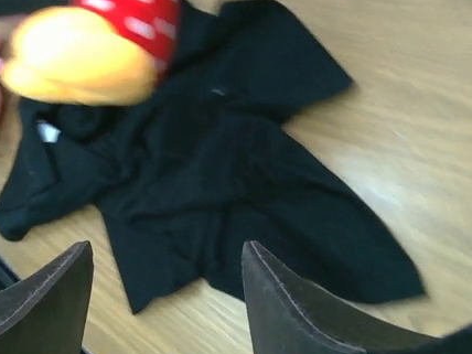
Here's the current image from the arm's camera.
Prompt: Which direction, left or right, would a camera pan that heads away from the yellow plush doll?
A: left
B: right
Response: B

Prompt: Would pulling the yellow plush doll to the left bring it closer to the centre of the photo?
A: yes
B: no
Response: B

